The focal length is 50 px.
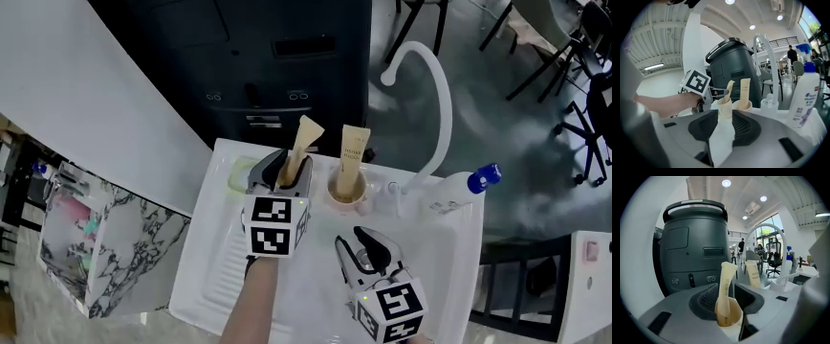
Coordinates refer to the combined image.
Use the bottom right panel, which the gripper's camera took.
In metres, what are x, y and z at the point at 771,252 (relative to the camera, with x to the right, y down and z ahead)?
(1.369, -0.193, 1.176)

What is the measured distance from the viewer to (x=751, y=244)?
5.934m

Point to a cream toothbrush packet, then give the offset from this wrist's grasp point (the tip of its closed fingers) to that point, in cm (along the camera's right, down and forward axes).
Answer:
[726, 285], offset (-0.6, 1.0, -0.2)

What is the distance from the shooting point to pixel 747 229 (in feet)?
18.913

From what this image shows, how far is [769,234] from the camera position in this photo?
3674 millimetres

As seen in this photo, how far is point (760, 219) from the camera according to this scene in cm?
389.4

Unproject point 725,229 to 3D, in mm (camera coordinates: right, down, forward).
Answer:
(-8, -209, 318)

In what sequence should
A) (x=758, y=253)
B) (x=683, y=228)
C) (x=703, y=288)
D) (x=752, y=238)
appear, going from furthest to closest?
(x=752, y=238)
(x=758, y=253)
(x=683, y=228)
(x=703, y=288)

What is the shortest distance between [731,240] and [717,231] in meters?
5.837

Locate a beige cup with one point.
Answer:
[731,320]

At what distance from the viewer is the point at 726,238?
0.336 m

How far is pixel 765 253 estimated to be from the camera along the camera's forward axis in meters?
1.906

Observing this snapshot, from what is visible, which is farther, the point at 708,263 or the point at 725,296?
the point at 708,263

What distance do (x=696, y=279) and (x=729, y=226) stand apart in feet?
20.548

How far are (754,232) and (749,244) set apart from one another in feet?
5.785

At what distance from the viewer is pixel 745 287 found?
7.4cm

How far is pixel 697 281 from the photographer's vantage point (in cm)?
25.0

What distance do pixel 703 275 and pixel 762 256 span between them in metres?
2.606

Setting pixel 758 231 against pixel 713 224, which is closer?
pixel 713 224
